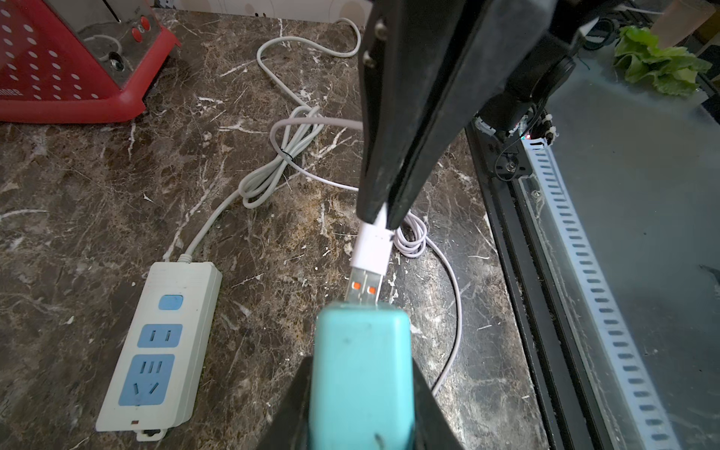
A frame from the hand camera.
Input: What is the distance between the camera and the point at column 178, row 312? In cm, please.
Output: Around 23.1 cm.
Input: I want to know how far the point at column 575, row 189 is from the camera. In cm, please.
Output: Maybe 37.0 cm.
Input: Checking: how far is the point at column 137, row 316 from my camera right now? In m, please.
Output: 0.227 m, roughly.
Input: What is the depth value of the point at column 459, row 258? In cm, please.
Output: Roughly 31.1 cm from the viewpoint.
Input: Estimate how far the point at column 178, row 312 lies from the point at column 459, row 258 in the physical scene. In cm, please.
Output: Around 30.2 cm, point to point.
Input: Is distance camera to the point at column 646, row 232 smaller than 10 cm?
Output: no
